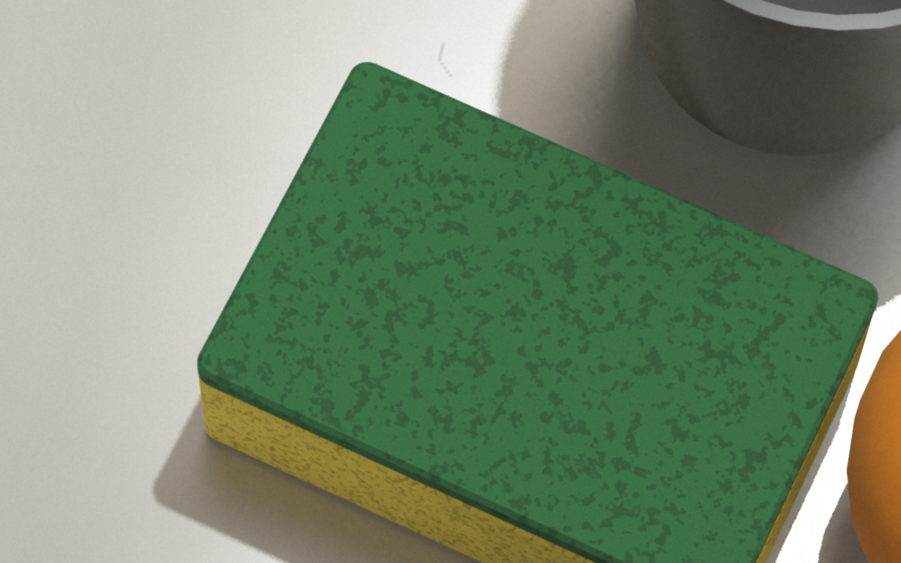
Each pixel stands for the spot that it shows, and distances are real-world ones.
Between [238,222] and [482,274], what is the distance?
6.6 cm

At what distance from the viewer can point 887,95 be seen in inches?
30.84

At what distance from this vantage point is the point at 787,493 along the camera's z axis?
0.753 metres

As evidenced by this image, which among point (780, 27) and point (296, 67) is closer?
point (780, 27)

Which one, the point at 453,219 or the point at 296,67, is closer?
the point at 453,219

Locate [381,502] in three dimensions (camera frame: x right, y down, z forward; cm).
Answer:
(-1.3, 4.2, 77.9)

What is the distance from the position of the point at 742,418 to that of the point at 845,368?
0.073 ft

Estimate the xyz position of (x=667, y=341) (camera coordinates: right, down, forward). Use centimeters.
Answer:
(4.1, 1.1, 76.3)

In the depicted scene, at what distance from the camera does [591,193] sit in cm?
77.4

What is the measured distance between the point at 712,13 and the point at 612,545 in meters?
0.099

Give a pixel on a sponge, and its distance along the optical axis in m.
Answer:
(526, 344), 0.762 m

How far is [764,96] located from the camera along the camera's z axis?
2.558 feet

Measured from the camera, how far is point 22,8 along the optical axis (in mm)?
828

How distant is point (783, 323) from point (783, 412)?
18mm

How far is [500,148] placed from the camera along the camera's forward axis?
2.548 feet

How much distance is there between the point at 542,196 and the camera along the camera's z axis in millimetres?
773

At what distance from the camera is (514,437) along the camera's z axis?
2.478ft
